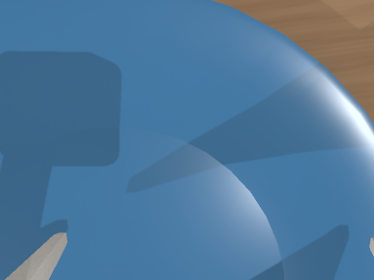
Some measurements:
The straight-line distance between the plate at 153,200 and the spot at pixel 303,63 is 6.4cm.
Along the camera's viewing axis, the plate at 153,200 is 14.6cm out.
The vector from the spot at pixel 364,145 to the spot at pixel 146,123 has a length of 6.9cm.
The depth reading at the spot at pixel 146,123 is 14.5cm.
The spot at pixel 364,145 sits 13.4cm from the camera.
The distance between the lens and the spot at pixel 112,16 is 13.7cm.
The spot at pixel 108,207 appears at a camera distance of 14.6cm.
